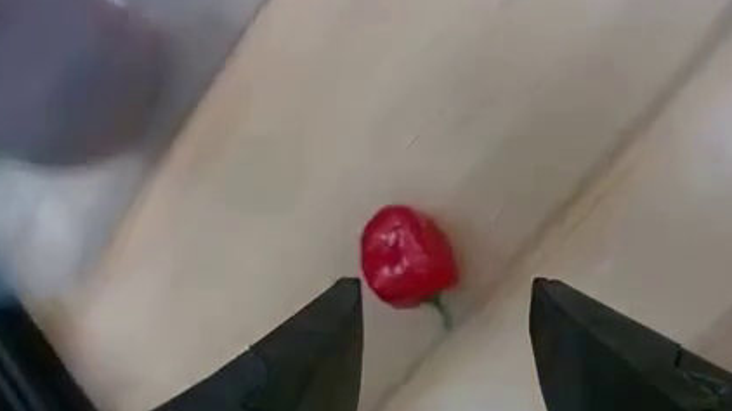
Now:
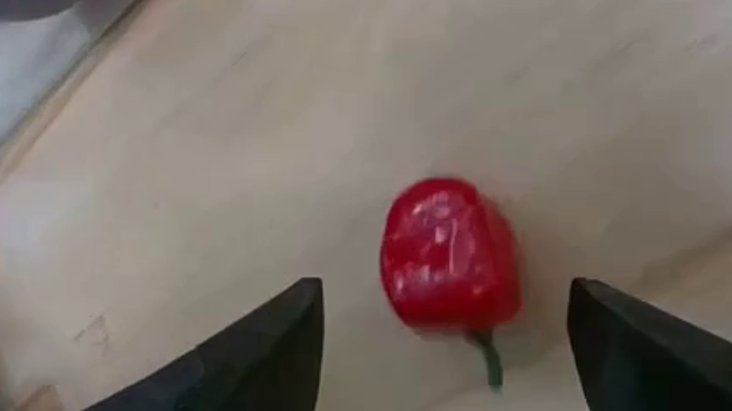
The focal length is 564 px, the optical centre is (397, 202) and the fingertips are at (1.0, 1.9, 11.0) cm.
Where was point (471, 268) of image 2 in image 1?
[420, 260]
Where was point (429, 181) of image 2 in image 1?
[384, 209]
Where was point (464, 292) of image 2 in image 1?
[417, 275]
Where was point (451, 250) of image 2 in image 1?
[405, 251]
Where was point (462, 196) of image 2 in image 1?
[403, 216]
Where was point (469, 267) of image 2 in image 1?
[418, 260]
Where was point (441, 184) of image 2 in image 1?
[392, 210]
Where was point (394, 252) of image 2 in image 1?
[369, 259]
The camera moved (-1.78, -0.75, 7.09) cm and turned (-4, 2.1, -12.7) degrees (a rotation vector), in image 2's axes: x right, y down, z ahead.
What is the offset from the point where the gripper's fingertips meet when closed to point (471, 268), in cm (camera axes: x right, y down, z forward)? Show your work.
Match in image 1: (420, 260)
Lens distortion: small
Corrected for the turn = (420, 260) rotated by (4, -2.1, 12.7) degrees = (391, 222)
Shift in x = 391 - 471 = -80 px
Pixels from centre = 391 - 397 = -6 px
Depth = (focal length * move right - pixels from centre * move ahead) / shift = (564 * (-1.78) - (-6) * 7.09) / (-80) = (-1003.92 - (-42.54)) / (-80) = -961.38 / (-80) = 12.0 cm
Right of the camera = (x - centre x) * depth / focal length = (471 - 397) * 12.0 / 564 = 1.6 cm
Down from the camera = (y - centre y) * depth / focal length = (268 - 202) * 12.0 / 564 = 1.4 cm
From the fingertips = (right, down, depth) - fingertips = (1.6, 1.4, 12.0) - (1.0, 1.9, 11.0) = (0.6, -0.5, 1.0) cm
Would the fingertips close on that exact spot? maybe
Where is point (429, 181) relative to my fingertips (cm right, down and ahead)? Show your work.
Match in image 1: (384, 209)
Lens distortion: small
Corrected for the turn = (384, 209) rotated by (4, -2.1, 12.7) degrees = (367, 165)
Shift in x = 367 - 429 = -62 px
Pixels from centre = 367 - 397 = -30 px
Depth = (focal length * move right - pixels from centre * move ahead) / shift = (564 * (-1.78) - (-30) * 7.09) / (-62) = (-1003.92 - (-212.7)) / (-62) = -791.22 / (-62) = 12.8 cm
Right of the camera = (x - centre x) * depth / focal length = (429 - 397) * 12.8 / 564 = 0.7 cm
Down from the camera = (y - centre y) * depth / focal length = (181 - 202) * 12.8 / 564 = -0.5 cm
From the fingertips = (right, down, depth) - fingertips = (0.7, -0.5, 12.8) - (1.0, 1.9, 11.0) = (-0.3, -2.4, 1.8) cm
Would the fingertips close on that exact spot? no
